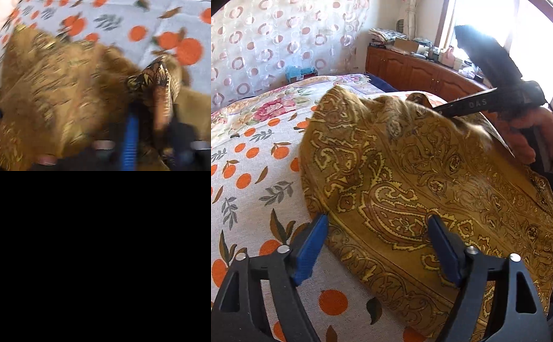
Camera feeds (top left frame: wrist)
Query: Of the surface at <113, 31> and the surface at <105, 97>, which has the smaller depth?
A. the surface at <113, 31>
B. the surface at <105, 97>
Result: B
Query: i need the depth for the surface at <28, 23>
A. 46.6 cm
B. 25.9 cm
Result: B
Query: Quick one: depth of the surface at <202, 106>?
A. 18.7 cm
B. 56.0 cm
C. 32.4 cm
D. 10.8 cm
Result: D
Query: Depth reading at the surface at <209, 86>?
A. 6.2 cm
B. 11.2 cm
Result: B
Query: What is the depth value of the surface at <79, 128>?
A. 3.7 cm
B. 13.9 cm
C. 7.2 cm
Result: B
